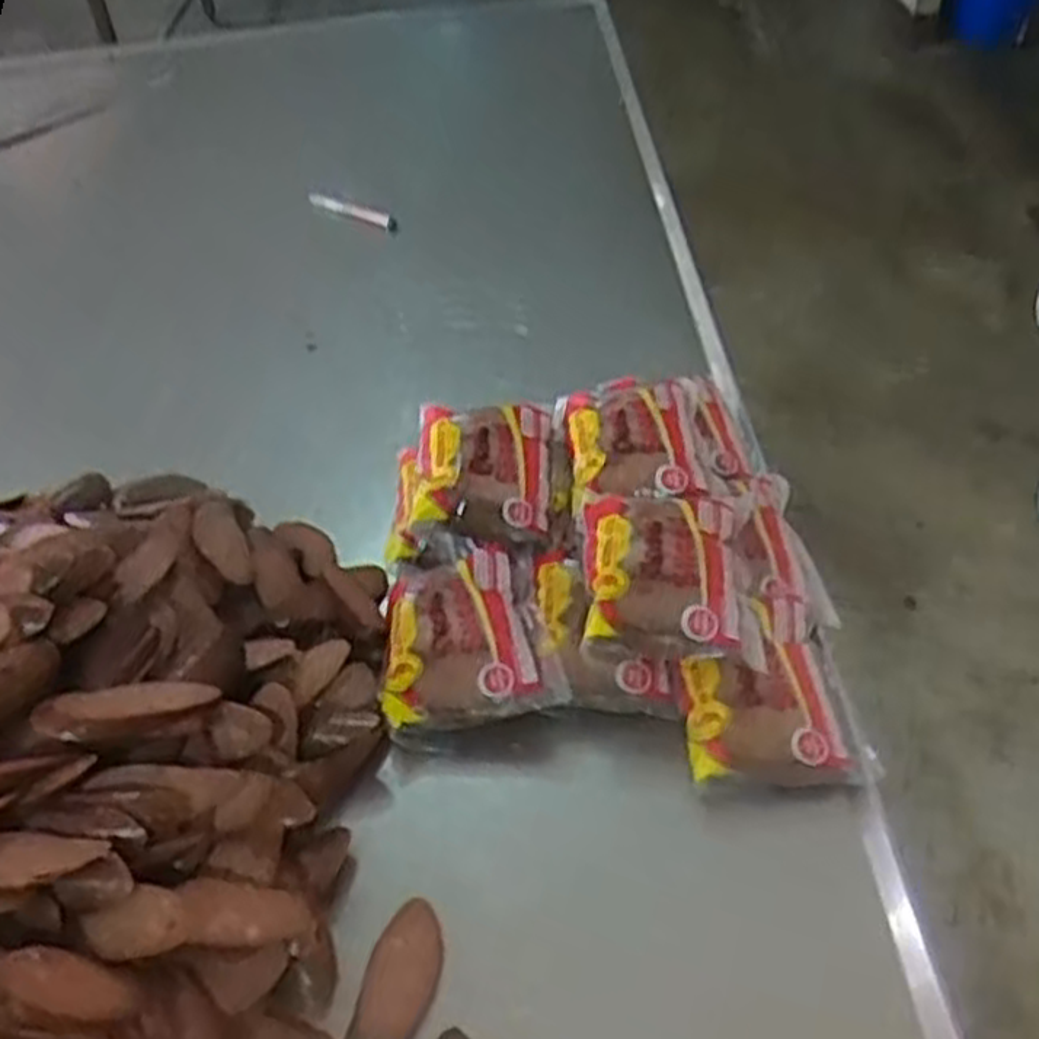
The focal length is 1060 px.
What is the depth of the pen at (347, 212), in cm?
121.4
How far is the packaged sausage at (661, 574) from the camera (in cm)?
71.6
